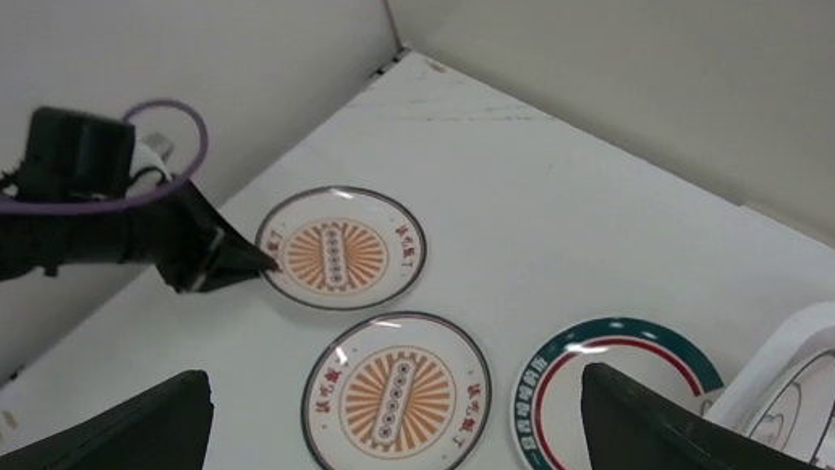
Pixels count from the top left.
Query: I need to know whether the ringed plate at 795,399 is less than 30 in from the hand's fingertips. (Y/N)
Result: Y.
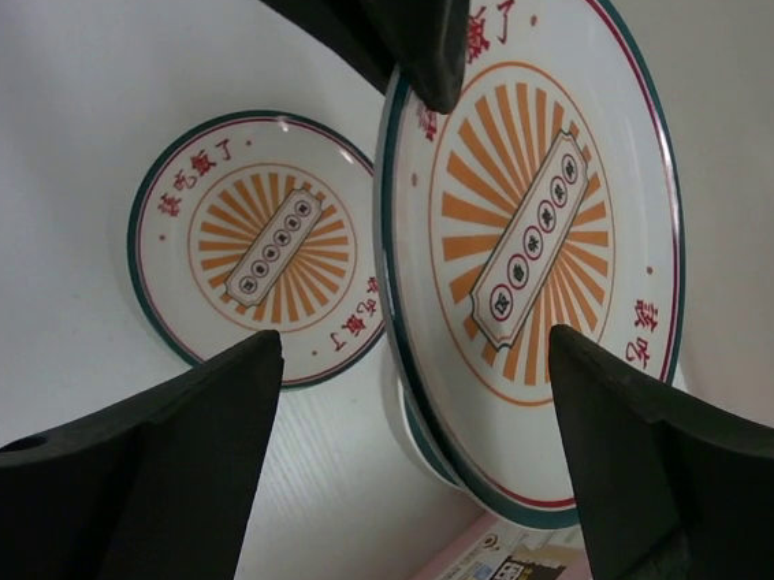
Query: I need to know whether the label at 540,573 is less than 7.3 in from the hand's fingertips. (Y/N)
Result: N.
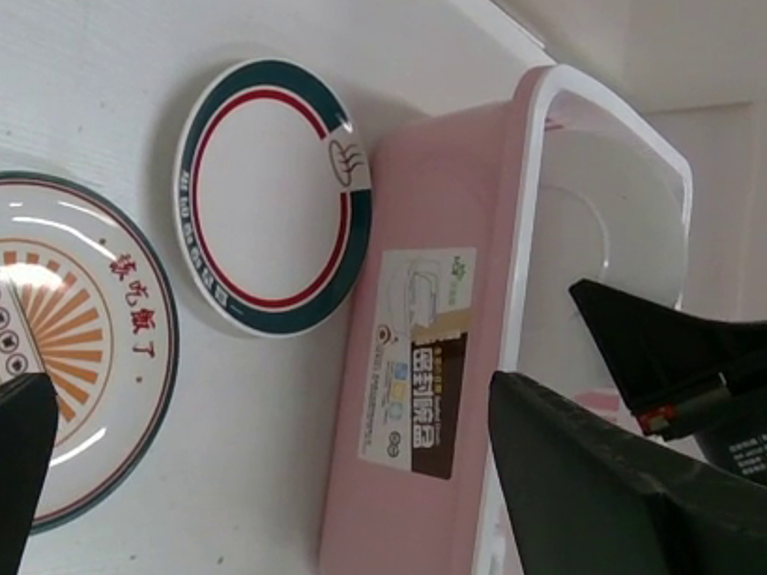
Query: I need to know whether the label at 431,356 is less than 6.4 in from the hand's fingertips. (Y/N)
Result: N.
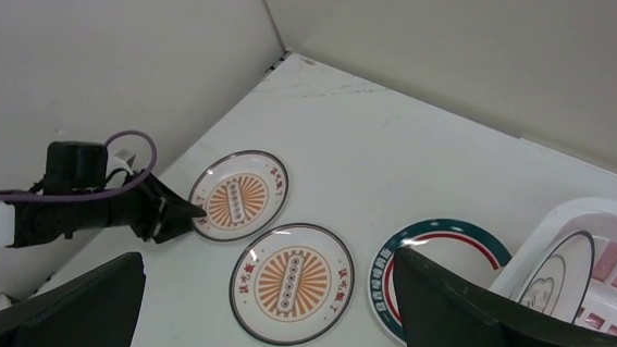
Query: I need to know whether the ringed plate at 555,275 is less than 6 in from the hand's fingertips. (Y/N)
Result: N.
